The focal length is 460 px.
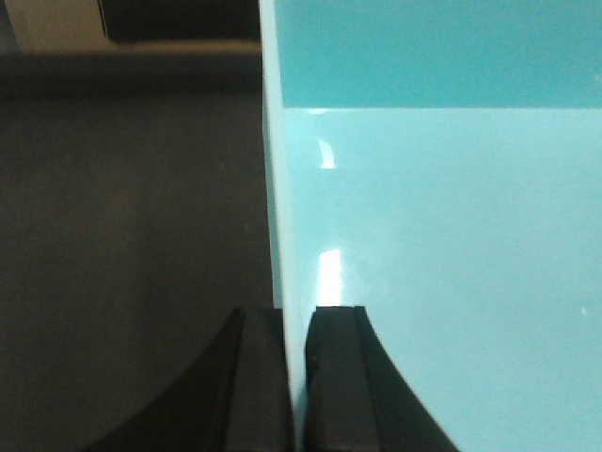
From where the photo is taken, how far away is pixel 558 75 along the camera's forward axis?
0.740 feet

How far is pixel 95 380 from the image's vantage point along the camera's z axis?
493 millimetres

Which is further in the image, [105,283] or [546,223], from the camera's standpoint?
[105,283]

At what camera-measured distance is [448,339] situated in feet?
0.663

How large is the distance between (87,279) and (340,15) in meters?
0.480

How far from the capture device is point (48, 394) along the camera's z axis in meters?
0.482

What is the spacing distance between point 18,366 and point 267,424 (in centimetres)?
52.6

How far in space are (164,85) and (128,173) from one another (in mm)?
159

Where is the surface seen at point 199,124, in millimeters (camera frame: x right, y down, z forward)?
(-134, -119, 692)

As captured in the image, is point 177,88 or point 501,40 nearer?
point 501,40

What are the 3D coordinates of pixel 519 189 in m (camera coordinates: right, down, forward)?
(0.114, -0.007, 0.233)

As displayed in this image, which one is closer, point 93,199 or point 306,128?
point 306,128

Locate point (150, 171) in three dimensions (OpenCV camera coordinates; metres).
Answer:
(-0.196, -0.046, 0.654)

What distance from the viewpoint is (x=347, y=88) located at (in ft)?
0.724

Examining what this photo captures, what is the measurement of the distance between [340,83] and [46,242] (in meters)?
0.501

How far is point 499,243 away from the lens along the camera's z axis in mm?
224

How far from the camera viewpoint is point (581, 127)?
0.809ft

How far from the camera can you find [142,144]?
675mm

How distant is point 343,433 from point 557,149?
0.226m

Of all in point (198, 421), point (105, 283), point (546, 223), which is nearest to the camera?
point (198, 421)

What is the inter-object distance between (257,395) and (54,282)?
551 mm

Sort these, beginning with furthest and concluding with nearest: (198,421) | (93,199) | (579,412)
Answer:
(93,199) → (579,412) → (198,421)

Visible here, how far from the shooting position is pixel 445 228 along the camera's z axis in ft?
0.732
